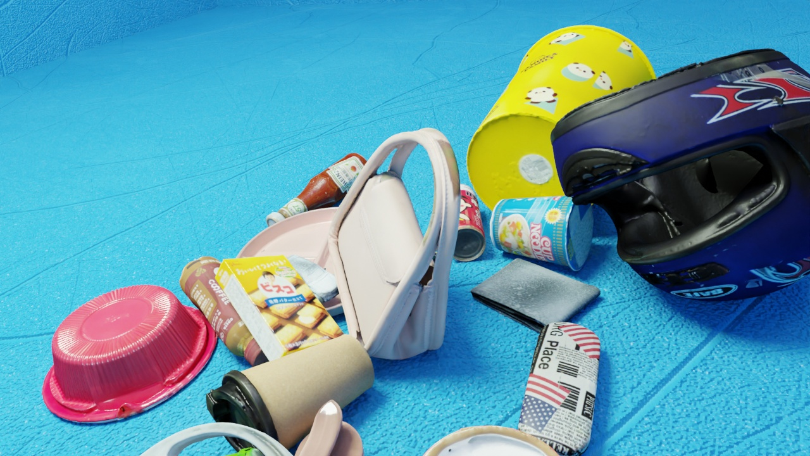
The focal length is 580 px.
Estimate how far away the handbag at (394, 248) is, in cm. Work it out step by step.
Edges: (407, 131), (378, 358)
Actual size ≈ 24.0 cm
Apparent size = sqrt((407 - 378)^2 + (358 - 131)^2) = 229 px
Depth = focal length * actual size / apparent size = 580 * 24.0 / 229 = 60.8 cm
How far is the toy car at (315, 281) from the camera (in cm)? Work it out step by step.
Edges: (291, 255), (327, 301)
Actual size ≈ 7.1 cm
Apparent size = sqrt((327 - 291)^2 + (301 - 255)^2) = 58 px
Depth = focal length * actual size / apparent size = 580 * 7.1 / 58 = 71.0 cm
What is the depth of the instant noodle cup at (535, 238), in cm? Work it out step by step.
Edges: (490, 233), (592, 233)
Actual size ≈ 13.2 cm
Apparent size = 592 - 490 = 102 px
Depth = focal length * actual size / apparent size = 580 * 13.2 / 102 = 75.1 cm
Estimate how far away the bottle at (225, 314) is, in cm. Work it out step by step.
Edges: (200, 257), (253, 365)
Actual size ≈ 14.1 cm
Apparent size = sqrt((253 - 200)^2 + (365 - 257)^2) = 120 px
Depth = focal length * actual size / apparent size = 580 * 14.1 / 120 = 68.2 cm
